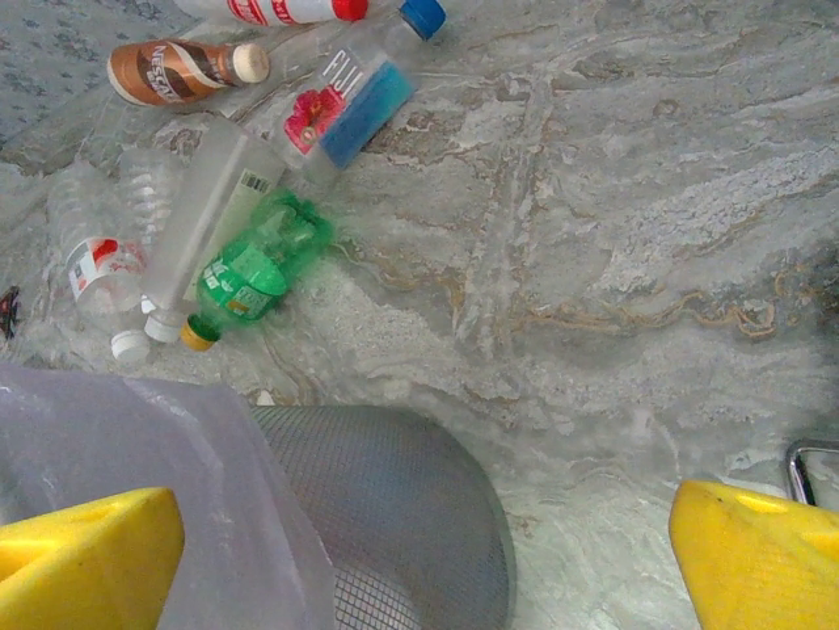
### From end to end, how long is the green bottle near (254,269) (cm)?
Roughly 16.2 cm.

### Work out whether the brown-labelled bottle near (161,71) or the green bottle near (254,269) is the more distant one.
The brown-labelled bottle lies farther out.

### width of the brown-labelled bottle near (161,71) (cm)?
About 5.4 cm.

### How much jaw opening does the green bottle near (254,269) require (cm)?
Close to 5.8 cm.

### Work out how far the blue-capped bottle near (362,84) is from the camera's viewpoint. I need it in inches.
It's about 14.6 in away.

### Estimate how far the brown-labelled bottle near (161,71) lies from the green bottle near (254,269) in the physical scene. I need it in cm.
~24.1 cm

